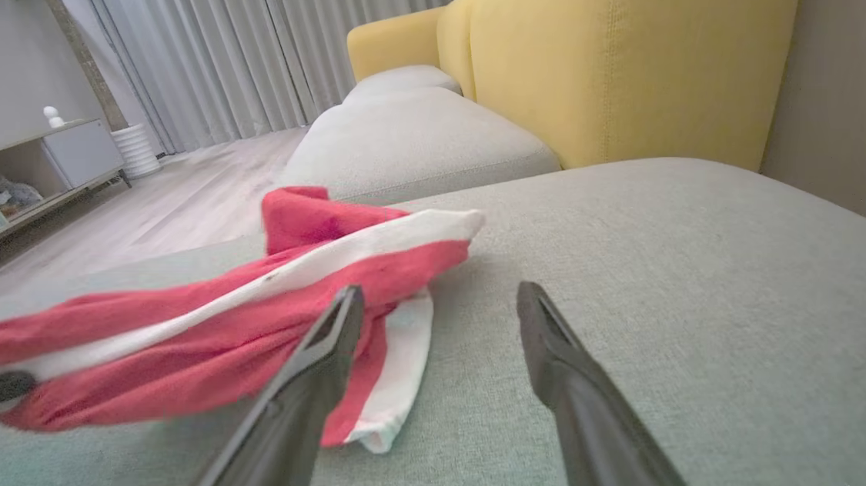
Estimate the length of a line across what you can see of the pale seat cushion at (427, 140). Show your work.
Actual size ≈ 49.3 cm
Endpoints: (285, 169), (514, 124)
Apparent size = √((514 − 285)² + (169 − 124)²) = 233 px
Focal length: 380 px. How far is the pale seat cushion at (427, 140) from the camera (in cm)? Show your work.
Depth = focal length × actual size ÷ apparent size = 380 × 49.3 ÷ 233 = 80.4 cm
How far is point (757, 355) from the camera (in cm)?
19.5
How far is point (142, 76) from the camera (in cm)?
325.5
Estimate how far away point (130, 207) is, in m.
2.21
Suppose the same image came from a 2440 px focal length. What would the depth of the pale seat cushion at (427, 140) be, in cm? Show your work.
Depth = focal length × actual size ÷ apparent size = 2440 × 49.3 ÷ 233 = 516.3 cm
